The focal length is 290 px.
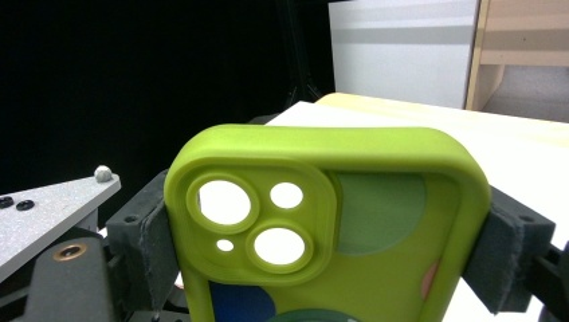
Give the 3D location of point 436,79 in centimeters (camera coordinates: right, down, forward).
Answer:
(73.0, -38.6, 137.1)

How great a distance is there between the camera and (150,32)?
43.02 inches

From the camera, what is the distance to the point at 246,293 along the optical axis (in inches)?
3.42

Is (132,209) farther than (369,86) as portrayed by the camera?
No

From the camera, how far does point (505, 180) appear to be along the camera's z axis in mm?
304

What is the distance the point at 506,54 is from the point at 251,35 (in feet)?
3.613

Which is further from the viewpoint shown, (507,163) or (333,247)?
(507,163)

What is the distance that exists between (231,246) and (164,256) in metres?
0.017

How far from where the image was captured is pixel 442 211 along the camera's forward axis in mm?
73

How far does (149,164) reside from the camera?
1.239 metres

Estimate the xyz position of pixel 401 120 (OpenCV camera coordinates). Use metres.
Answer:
(0.188, -0.065, 0.458)

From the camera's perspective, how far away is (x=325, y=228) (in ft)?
0.244

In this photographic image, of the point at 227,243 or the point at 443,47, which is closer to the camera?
the point at 227,243

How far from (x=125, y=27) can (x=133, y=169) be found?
1.772 feet

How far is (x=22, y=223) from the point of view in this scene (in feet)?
0.341

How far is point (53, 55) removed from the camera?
2.941ft

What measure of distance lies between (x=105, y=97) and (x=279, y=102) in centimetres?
90.8

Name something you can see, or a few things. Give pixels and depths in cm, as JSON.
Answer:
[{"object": "green phone case", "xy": [321, 235], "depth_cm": 7.5}]
